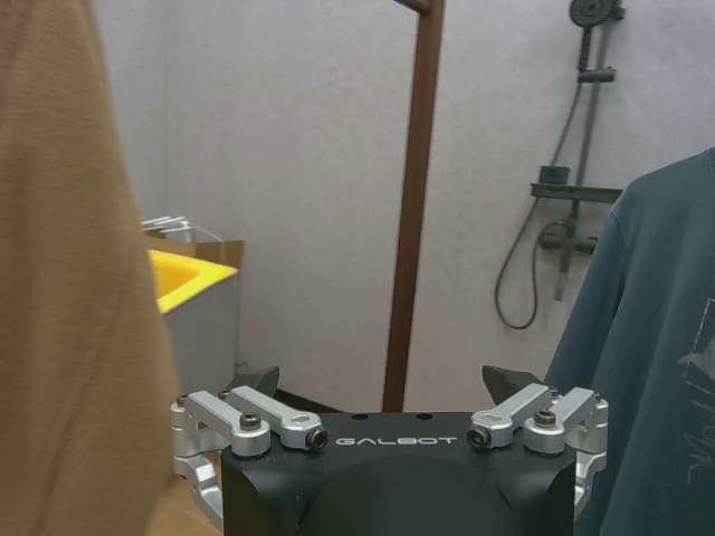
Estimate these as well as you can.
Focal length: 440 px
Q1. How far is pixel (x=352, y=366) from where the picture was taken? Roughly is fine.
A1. 6 feet

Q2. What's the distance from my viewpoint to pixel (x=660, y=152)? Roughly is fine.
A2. 4 feet

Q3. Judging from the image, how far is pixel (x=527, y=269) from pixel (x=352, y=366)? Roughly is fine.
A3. 3 feet

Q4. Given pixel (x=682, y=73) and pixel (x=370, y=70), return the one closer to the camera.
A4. pixel (x=682, y=73)

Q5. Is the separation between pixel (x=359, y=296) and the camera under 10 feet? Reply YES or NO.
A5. YES

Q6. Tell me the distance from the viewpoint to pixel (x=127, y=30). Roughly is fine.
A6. 6 feet

